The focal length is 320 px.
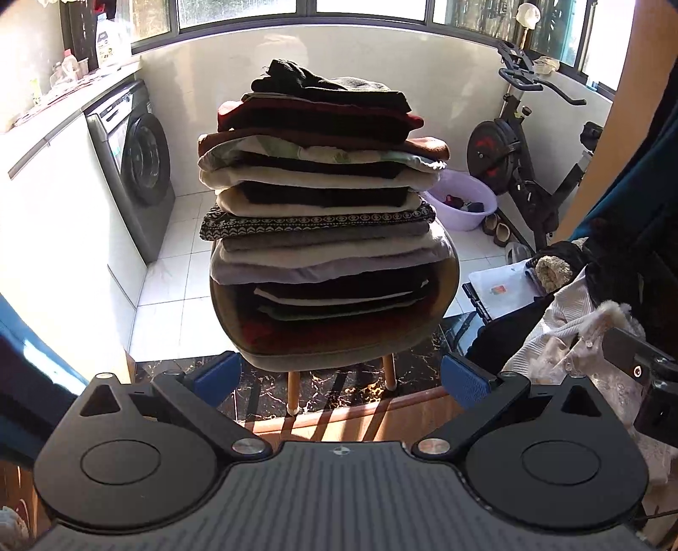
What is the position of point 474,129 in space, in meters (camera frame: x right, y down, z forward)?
(0.927, -1.041, 1.865)

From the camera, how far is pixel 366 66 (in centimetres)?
149.7

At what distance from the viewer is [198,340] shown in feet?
3.834

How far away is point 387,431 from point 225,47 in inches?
75.20

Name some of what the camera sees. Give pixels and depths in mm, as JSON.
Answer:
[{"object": "round chair", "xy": [339, 352], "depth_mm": 683}, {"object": "loosely bunched black garment", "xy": [305, 79], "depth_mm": 517}]

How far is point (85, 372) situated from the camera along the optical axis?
2.376 ft

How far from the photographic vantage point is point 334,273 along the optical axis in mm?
626

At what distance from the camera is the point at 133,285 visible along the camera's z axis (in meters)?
1.242

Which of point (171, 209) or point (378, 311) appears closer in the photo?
point (378, 311)

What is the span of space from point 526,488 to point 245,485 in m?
0.053

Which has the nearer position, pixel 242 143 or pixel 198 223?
pixel 242 143

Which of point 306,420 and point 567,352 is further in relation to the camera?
point 306,420

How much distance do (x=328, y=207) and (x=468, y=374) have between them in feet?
1.693

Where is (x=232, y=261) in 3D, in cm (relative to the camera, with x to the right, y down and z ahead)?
(-20.3, -3.7, 58.3)

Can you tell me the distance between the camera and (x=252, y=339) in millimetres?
624

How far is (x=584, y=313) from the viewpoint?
1.926 ft

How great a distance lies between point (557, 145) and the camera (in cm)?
142.1

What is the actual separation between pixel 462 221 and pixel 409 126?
114.0cm
